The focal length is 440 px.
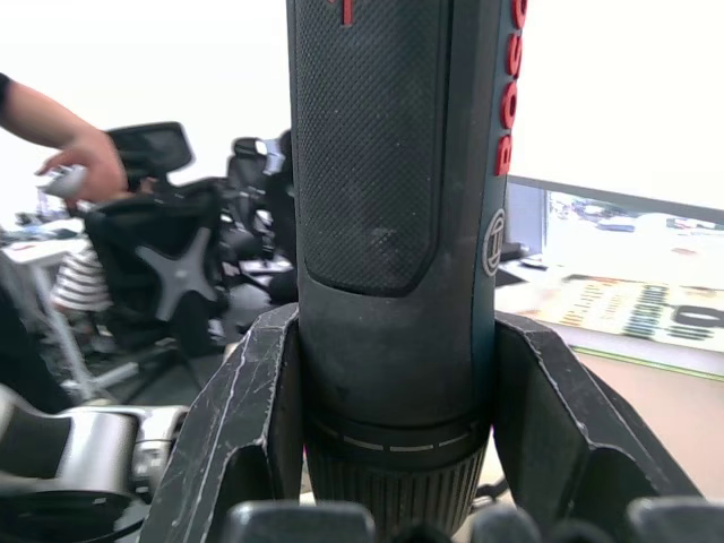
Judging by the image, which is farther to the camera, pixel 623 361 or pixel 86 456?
pixel 623 361

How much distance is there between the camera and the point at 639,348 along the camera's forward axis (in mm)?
489

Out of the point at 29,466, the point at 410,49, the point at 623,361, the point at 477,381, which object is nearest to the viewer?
the point at 410,49

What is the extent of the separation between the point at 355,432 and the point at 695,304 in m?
0.588

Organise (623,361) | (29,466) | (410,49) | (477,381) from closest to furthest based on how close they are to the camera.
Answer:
1. (410,49)
2. (477,381)
3. (29,466)
4. (623,361)

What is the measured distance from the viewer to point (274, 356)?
0.069 meters

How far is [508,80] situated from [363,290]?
3.7cm

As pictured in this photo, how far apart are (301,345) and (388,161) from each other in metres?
0.037

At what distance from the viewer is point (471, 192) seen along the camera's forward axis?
0.064 meters

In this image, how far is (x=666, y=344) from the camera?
1.541 ft

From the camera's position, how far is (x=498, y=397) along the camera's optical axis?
8.4 cm

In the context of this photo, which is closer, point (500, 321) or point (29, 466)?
point (500, 321)

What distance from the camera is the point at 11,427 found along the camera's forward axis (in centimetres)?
25.3

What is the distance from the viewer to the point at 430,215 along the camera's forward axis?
6.3 cm

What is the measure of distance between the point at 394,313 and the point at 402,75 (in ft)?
0.110

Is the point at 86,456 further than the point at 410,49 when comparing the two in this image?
Yes

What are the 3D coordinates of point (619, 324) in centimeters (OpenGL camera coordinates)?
(29.0, -6.1, -51.2)

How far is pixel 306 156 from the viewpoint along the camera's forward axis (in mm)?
68

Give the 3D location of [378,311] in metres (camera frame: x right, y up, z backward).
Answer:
(0.002, -0.006, -0.068)

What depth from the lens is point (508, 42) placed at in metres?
0.060

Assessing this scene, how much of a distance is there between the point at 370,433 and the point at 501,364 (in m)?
0.027

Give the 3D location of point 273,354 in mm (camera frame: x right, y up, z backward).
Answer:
(-15, -13, -70)
